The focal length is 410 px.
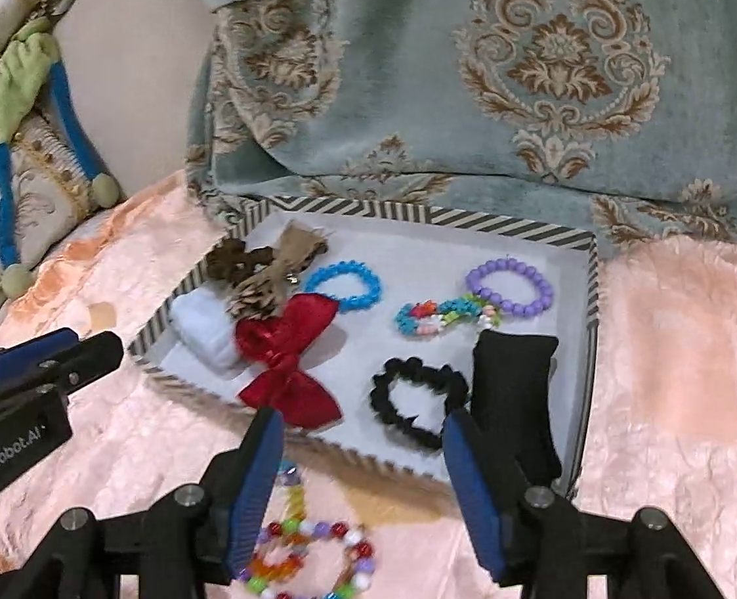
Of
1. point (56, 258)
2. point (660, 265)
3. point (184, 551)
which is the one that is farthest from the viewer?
point (56, 258)

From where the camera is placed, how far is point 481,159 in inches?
14.32

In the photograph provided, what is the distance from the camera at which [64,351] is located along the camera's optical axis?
132 millimetres

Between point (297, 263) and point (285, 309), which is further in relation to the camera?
point (297, 263)

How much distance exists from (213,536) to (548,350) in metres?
0.216

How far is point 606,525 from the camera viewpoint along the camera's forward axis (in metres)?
0.065

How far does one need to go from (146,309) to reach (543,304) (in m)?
0.381

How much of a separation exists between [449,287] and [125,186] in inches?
29.39

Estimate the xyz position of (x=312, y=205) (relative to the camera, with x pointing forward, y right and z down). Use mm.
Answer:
(400, -57, -96)

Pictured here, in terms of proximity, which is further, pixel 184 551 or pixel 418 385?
pixel 418 385

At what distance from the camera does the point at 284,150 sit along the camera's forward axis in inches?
17.52

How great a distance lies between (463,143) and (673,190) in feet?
0.721

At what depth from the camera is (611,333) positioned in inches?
10.16

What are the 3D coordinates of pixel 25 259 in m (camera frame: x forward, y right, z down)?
(0.544, -0.636, -0.083)

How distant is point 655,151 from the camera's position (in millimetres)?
293

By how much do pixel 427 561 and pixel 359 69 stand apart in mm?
427

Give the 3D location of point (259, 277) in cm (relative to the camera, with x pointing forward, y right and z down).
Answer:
(30.0, -8.3, -1.7)

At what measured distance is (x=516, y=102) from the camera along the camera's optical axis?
1.089 ft

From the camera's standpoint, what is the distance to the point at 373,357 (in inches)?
11.11

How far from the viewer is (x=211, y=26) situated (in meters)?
0.443

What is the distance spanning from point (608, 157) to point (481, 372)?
0.843 ft

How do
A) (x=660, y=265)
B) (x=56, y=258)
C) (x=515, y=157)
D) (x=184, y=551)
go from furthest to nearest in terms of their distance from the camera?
1. (x=56, y=258)
2. (x=515, y=157)
3. (x=660, y=265)
4. (x=184, y=551)

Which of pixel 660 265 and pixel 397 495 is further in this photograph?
pixel 660 265
